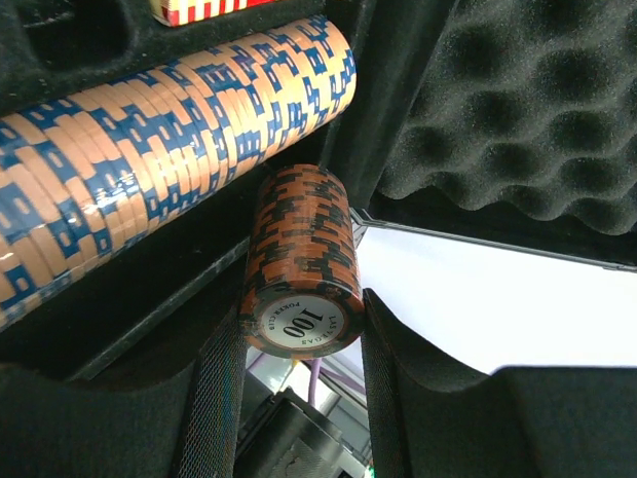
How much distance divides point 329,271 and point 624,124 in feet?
0.600

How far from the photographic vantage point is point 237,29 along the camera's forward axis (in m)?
0.117

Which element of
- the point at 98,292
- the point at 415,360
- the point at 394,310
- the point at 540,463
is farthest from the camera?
the point at 394,310

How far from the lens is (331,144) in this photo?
0.183 m

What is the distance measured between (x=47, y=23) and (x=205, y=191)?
49 millimetres

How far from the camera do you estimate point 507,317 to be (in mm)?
510

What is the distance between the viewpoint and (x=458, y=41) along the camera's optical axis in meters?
0.175

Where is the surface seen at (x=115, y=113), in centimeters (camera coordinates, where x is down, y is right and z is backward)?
(-2.8, -4.5, -8.9)

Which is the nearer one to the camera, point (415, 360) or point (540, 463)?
point (540, 463)

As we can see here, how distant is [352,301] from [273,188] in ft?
0.199

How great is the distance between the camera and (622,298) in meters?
0.423

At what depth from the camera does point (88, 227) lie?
0.278 feet

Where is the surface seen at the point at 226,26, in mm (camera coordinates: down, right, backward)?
(-59, -26, -112)

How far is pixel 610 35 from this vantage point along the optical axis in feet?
0.547

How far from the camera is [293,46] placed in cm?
12.7

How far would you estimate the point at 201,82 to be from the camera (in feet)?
0.341

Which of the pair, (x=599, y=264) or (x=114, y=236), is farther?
(x=599, y=264)

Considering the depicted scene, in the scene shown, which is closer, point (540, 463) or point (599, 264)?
point (540, 463)

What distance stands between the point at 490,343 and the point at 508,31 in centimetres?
46.8

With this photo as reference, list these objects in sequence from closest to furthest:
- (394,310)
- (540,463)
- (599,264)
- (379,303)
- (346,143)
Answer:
1. (540,463)
2. (379,303)
3. (346,143)
4. (599,264)
5. (394,310)

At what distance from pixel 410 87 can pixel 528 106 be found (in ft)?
0.234

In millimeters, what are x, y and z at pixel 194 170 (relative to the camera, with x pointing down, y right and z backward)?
(-18, -31, -103)
